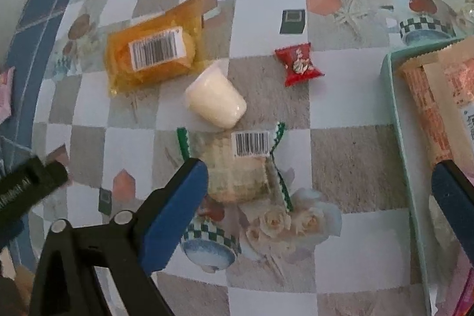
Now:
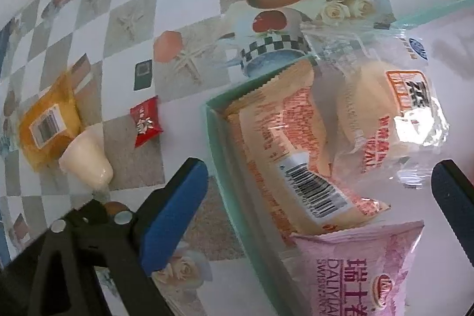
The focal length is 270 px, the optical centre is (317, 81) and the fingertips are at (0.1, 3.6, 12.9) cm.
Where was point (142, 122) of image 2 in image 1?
[301, 62]
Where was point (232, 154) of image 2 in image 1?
[400, 105]
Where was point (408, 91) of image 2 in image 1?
out of view
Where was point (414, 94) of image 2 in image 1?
out of view
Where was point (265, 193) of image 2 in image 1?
[439, 137]
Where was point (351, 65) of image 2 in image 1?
out of view
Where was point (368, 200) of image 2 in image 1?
out of view
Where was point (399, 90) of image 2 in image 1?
out of view
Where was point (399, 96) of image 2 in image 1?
out of view
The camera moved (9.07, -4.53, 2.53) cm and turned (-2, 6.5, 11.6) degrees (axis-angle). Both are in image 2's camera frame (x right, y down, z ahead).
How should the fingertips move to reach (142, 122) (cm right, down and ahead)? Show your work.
In image 1: (301, 62)
Lens distortion: too large to triangulate
Depth by eye ≈ 16.4 cm
Right of the camera ≈ -12.7 cm
Down from the camera ≈ 3.0 cm
Offset = (right, down, depth) - fingertips = (-12.7, 3.0, 16.4) - (0.1, 3.6, 12.9) = (-12.8, -0.6, 3.5) cm
If I closed now, would that point be between the fingertips? no
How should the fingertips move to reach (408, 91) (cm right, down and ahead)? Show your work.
In image 1: out of view, so can't triangulate
Depth by eye ≈ 12.8 cm
Right of the camera ≈ 4.5 cm
Down from the camera ≈ 0.5 cm
Offset = (right, down, depth) - fingertips = (4.5, 0.5, 12.8) - (0.1, 3.6, 12.9) = (4.4, -3.1, -0.1) cm
If I closed now, would that point be between the fingertips? no
